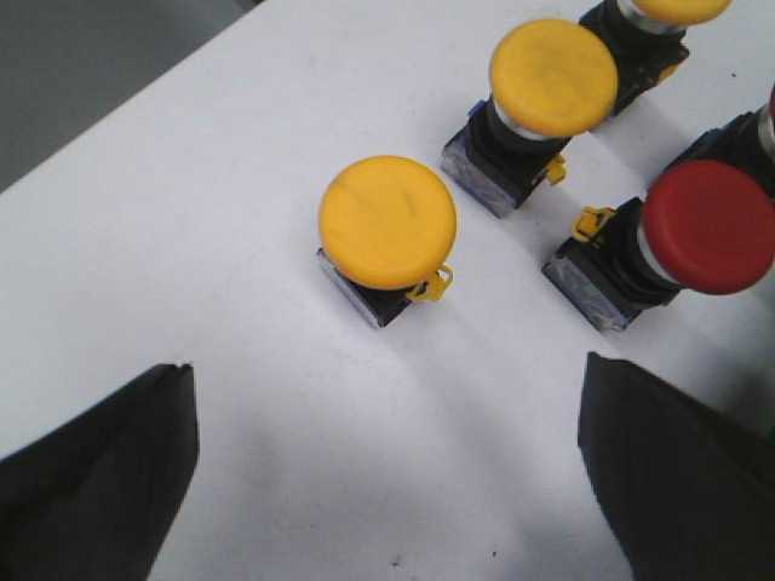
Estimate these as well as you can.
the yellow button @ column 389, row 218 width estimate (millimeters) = 37
